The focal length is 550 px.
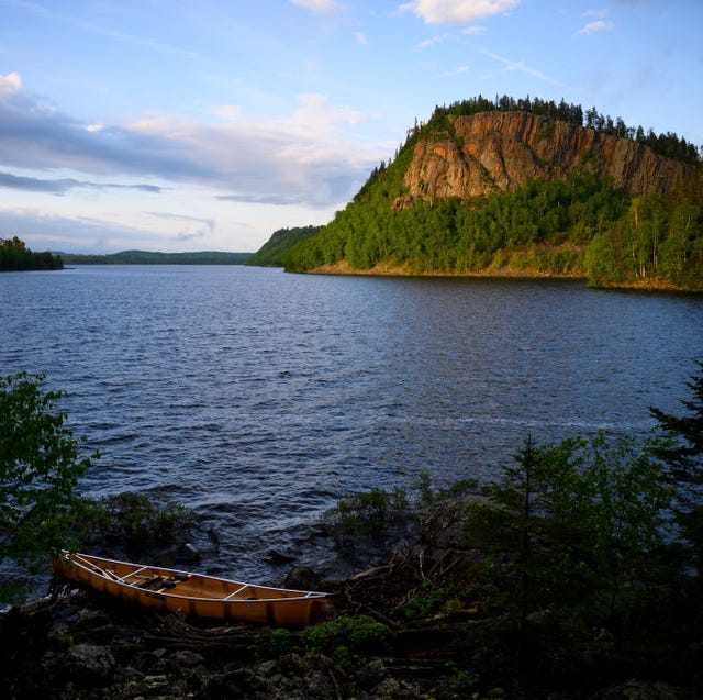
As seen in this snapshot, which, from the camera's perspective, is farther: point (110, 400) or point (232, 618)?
point (110, 400)

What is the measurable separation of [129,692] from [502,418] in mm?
28207

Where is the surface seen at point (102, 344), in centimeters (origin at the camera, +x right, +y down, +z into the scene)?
(-2900, -64, 6425)

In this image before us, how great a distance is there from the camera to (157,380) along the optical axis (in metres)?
47.2

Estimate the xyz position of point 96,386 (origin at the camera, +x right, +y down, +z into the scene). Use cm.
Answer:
(-2069, 294, 4466)

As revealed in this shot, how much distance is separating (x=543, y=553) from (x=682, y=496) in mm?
14276

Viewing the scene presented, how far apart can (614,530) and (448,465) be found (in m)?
15.2

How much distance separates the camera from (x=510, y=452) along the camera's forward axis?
29.1 m

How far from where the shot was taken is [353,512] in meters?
23.0

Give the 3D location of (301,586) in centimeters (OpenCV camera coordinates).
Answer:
(-157, 742, 1733)

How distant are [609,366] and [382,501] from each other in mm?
34654

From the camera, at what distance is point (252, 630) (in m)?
14.6

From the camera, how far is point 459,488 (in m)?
23.9

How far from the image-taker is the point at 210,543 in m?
21.5

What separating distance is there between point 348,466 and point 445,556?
11.8 m

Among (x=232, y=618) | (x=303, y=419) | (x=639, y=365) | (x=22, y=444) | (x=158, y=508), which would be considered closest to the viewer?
(x=22, y=444)

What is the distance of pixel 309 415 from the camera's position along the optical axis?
37.7m

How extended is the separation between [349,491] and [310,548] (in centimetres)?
507

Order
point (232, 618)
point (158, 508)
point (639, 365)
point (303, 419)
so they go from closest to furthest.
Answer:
point (232, 618), point (158, 508), point (303, 419), point (639, 365)

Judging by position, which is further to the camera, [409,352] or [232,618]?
[409,352]

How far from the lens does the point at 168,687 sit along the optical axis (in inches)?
437

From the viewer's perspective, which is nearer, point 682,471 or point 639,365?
point 682,471

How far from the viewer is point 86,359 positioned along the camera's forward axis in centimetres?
5481
